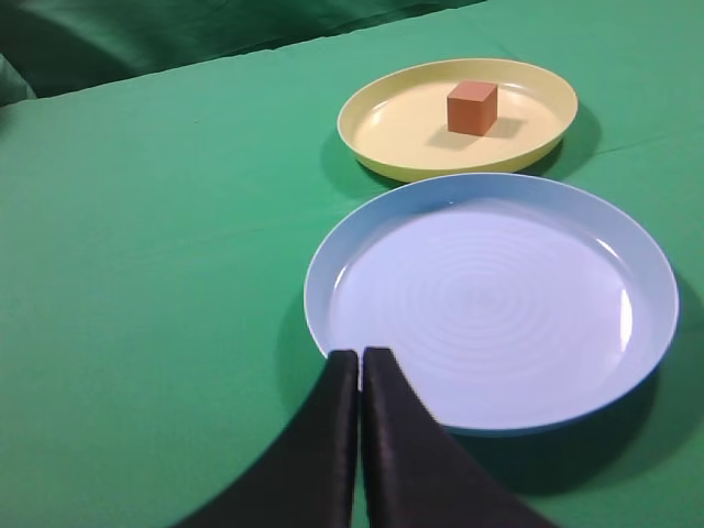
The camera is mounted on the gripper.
[request] Could you figure out which of point column 683, row 314 and point column 464, row 171 is farther away?
[A] point column 683, row 314 [B] point column 464, row 171
[reply] [B]
[request] Could you figure out which of point column 642, row 366 and point column 586, row 314 is farther away?
[A] point column 642, row 366 [B] point column 586, row 314
[reply] [B]
[request] Could you figure out which of point column 414, row 427 and point column 559, row 398 is farther away?
[A] point column 414, row 427 [B] point column 559, row 398
[reply] [B]
[request] What's the camera depth reading for point column 52, row 488?
[A] 56.4 centimetres [B] 118.4 centimetres [C] 248.7 centimetres [D] 26.8 centimetres
[reply] [D]
[request] distance point column 586, row 314 and point column 52, row 488
[A] 15.1 centimetres [B] 28.9 centimetres
[reply] [B]
